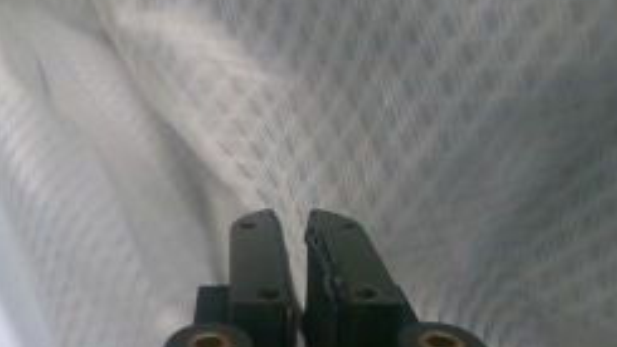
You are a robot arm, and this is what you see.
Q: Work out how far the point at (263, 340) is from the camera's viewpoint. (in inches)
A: about 3.0in
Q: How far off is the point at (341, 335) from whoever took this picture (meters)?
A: about 0.075m
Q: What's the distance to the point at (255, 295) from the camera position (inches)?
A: about 3.1in
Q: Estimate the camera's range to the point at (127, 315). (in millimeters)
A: about 158mm
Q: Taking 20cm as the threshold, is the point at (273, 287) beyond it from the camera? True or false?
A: false
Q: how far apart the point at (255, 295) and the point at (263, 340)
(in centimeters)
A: about 0.7cm
